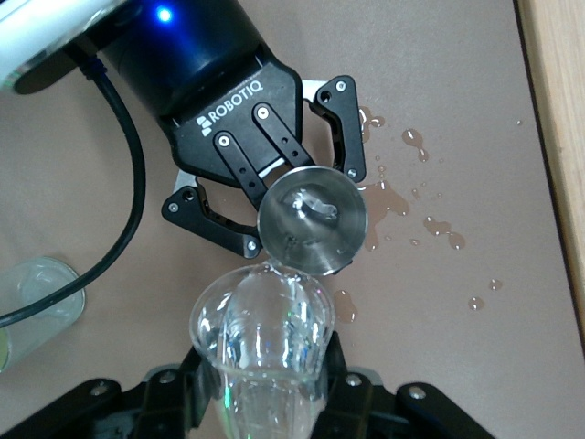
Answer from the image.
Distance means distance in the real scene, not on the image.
Give me the direct distance from the point at <468, 364> to the point at <517, 238>.
Around 119 mm.

Could you estimate how far the point at <5, 307> is from the camera?
Close to 256 mm.

How far is the point at <465, 372> from me, looking through this camera?
Roughly 311 mm from the viewpoint.

Which would the camera see as farther away: the point at <217, 67> or the point at <468, 364>?
The point at <468, 364> lies farther out.

What is the depth value of the point at <457, 401>?
The camera is 317 mm from the point at <457, 401>.

distance from camera to the point at <517, 238>?
283 mm or so.

Checking: how far is the point at <279, 396> from my camera right now?
Estimated at 132 mm.

The point at <465, 372> is how far from the point at <217, 67>?
Around 317 mm.

